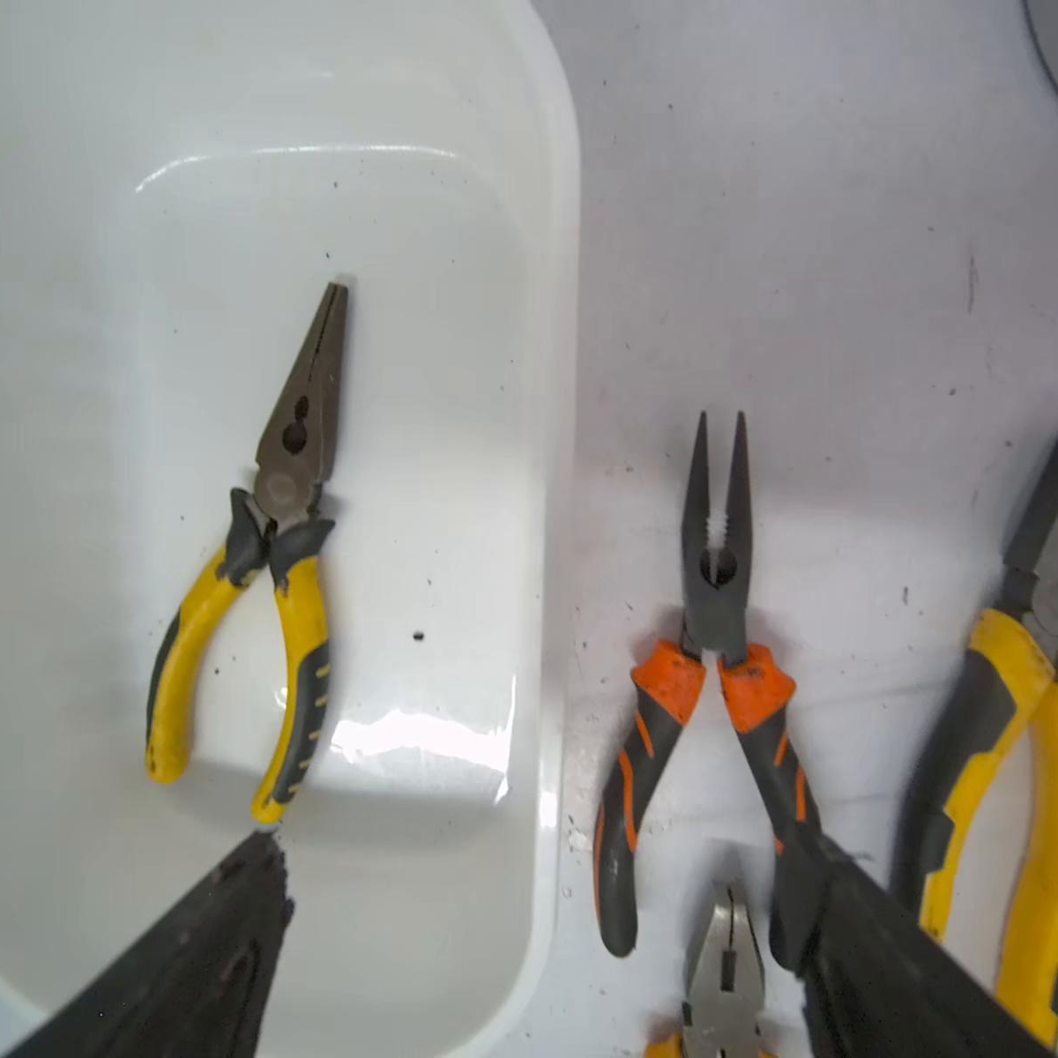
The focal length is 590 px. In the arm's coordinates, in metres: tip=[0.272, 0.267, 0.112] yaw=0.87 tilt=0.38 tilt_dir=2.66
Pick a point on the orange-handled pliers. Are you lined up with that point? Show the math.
Orange-handled pliers: at (718, 588)
Spot straight below the gripper: (566, 667)
Error right in the picture ~ 0.045 m
Error up in the picture ~ 0.027 m
Picture right, in the arm's axes = (cos(yaw), sin(yaw)) = (cos(0.87), sin(0.87)) = (0.645, 0.764)
Picture up, in the arm's axes = (-sin(yaw), cos(yaw)) = (-0.764, 0.645)
Move = error right * picture right + error up * picture up = 0.045 * (0.645, 0.764) + 0.027 * (-0.764, 0.645) = (0.008, 0.052) m
New position = tip + move = (0.272, 0.267) + (0.008, 0.052) = (0.280, 0.319) m
Distance to move = sqrt(0.008**2 + 0.052**2) = 0.053 m
Lined up (within 0.02 m)? 0.053 >= 0.02, so no
